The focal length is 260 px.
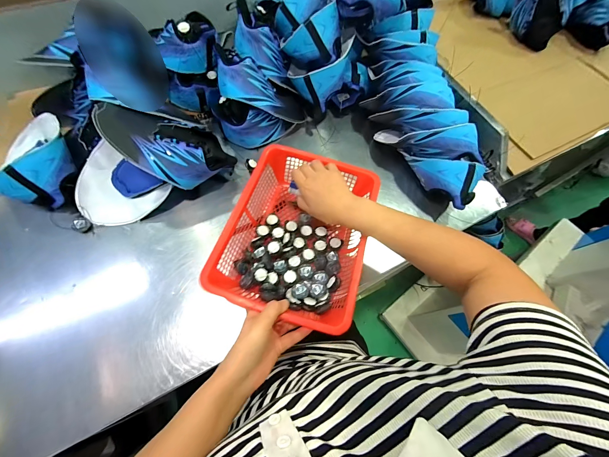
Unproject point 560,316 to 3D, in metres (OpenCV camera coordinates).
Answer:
(0.244, 0.084, 0.248)

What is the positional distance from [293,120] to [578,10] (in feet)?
3.210

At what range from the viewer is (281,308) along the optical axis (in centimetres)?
35.7

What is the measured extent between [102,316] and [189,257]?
159mm

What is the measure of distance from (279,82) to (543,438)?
654mm

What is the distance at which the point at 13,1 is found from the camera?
21.73 inches

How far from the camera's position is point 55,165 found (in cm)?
45.7

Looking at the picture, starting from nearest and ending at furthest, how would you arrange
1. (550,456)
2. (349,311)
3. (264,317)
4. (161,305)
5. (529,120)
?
(550,456) < (264,317) < (349,311) < (161,305) < (529,120)

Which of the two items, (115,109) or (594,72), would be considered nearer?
(115,109)

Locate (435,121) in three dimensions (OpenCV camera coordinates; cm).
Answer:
(25.8, -21.1, 51.2)

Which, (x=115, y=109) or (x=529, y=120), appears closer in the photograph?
(x=115, y=109)

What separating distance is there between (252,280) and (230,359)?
14.4cm

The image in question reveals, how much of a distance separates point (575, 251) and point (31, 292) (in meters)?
1.148

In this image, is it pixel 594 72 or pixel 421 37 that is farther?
pixel 594 72

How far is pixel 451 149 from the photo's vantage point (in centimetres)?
51.2

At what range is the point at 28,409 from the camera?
37.1 cm

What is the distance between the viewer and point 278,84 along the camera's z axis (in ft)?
1.907

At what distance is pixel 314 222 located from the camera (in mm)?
506

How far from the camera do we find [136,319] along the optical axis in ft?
1.409

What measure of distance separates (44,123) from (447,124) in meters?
0.798

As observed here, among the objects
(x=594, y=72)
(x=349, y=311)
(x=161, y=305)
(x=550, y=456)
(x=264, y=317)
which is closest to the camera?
(x=550, y=456)

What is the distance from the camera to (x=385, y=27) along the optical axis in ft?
1.884

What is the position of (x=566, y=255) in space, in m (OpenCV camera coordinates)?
(0.663, 0.067, 0.660)
